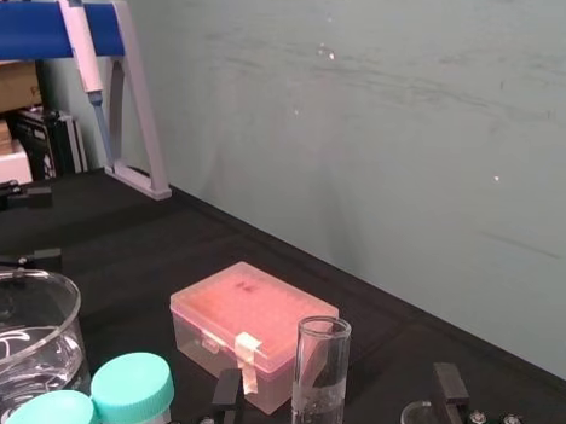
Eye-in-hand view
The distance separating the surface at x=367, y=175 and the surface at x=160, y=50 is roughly 68.9 centimeters.
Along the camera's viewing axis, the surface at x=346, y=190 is 88.1 centimeters out.
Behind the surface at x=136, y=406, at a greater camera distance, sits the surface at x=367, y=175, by 63.1 centimeters.
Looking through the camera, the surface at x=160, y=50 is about 121.9 centimeters away.
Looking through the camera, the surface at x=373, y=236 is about 86.4 centimeters away.
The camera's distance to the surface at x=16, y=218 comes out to 67.2 centimeters.
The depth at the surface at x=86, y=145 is 175.8 centimeters.
